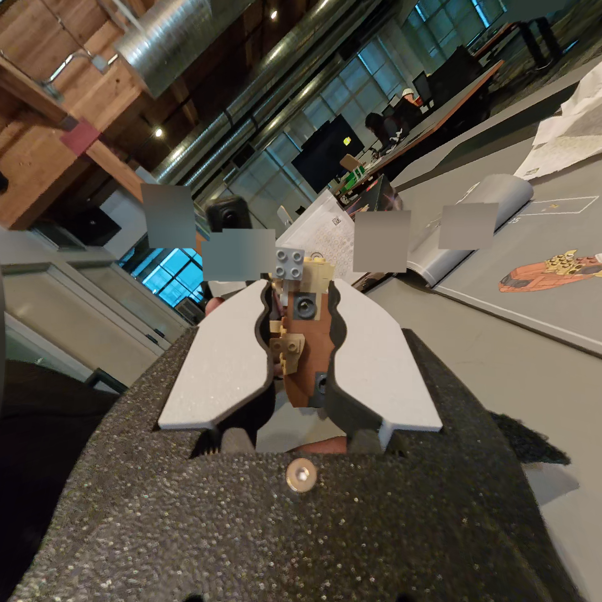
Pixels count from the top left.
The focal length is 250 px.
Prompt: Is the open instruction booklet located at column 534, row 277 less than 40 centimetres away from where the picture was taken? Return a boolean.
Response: True

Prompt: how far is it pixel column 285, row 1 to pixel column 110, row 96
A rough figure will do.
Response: 2.92 metres.

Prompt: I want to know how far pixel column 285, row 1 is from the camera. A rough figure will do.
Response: 3.55 metres.

